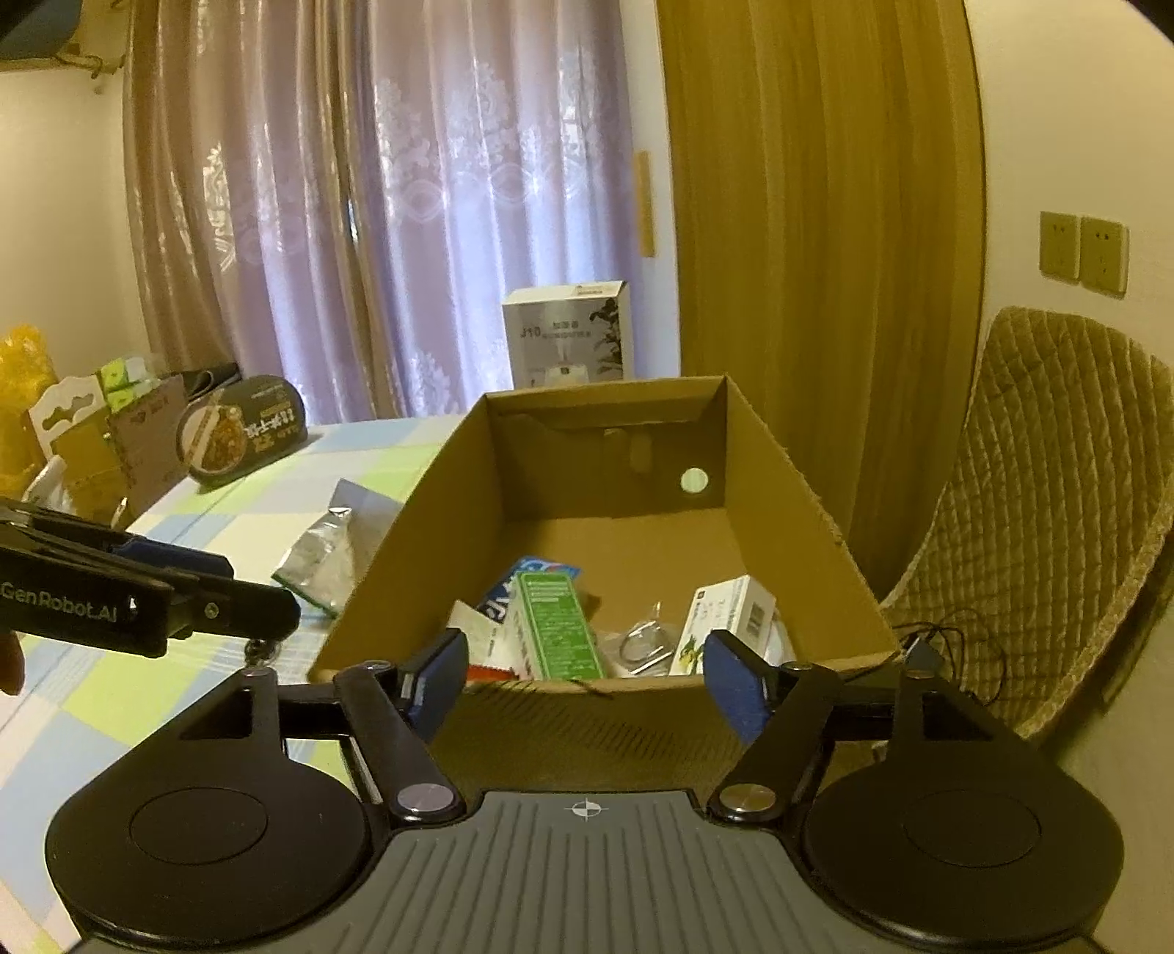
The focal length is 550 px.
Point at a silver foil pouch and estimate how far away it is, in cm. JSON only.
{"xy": [323, 558], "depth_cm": 40.2}
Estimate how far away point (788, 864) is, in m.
0.044
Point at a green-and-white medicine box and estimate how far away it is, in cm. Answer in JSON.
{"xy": [558, 624], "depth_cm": 25.9}
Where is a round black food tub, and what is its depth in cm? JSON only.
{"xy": [243, 434], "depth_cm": 67.6}
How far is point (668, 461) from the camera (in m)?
0.483
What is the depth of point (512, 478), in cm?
49.7
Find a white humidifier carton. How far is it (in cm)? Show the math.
Pixel: (569, 335)
Edges: (506, 340), (631, 328)
Apparent span = √((631 − 506)² + (340 − 328)²) = 126 px
Physical span ≈ 14.4 cm
Distance = focal length × physical span ÷ apparent span = 550 × 14.4 ÷ 126 = 62.9 cm
